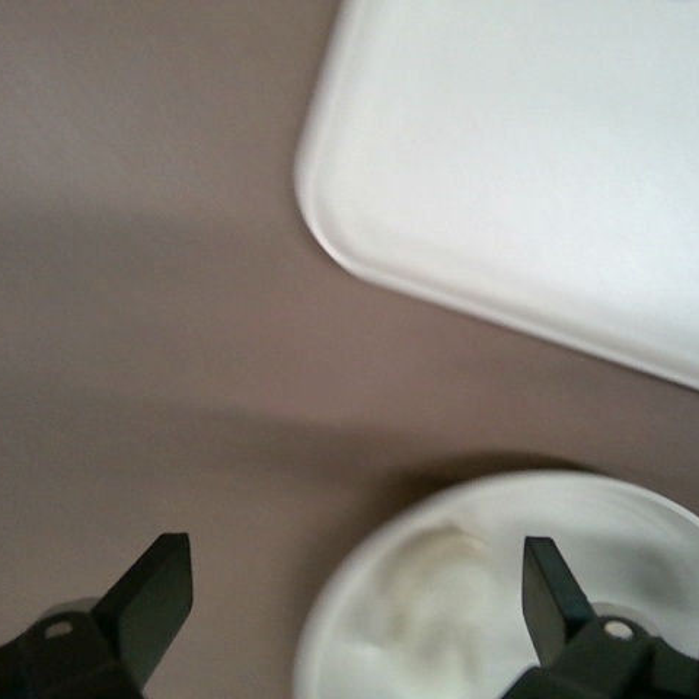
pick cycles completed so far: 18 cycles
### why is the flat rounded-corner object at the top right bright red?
it isn't, it's white

### how far from the point at (436, 609) are the gripper tips right now
Roughly is fine. Spell it out.
Nine centimetres.

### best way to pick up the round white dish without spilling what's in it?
grip the rim, keep it level

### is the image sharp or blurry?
blurry, soft focus

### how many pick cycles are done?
18 cycles

